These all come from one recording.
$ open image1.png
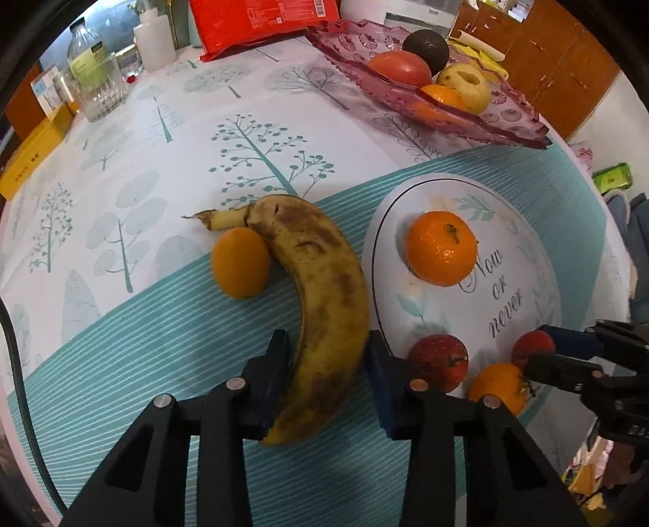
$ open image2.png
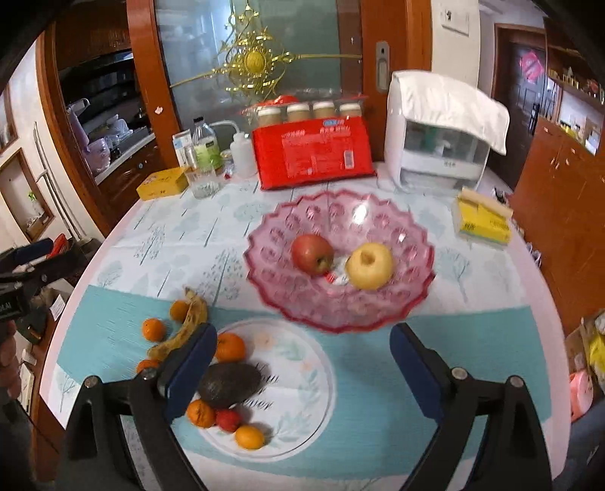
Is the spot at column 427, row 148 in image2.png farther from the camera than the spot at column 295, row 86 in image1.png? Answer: yes
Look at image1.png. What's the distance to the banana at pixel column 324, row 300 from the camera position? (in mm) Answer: 109 mm
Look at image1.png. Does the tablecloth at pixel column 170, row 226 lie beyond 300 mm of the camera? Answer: no
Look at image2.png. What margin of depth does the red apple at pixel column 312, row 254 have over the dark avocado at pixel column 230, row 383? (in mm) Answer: 107 mm
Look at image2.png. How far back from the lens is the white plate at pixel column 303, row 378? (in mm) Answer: 270 mm
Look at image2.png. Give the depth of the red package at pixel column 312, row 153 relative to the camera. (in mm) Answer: 498 mm
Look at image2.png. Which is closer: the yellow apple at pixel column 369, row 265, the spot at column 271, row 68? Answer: the yellow apple at pixel column 369, row 265
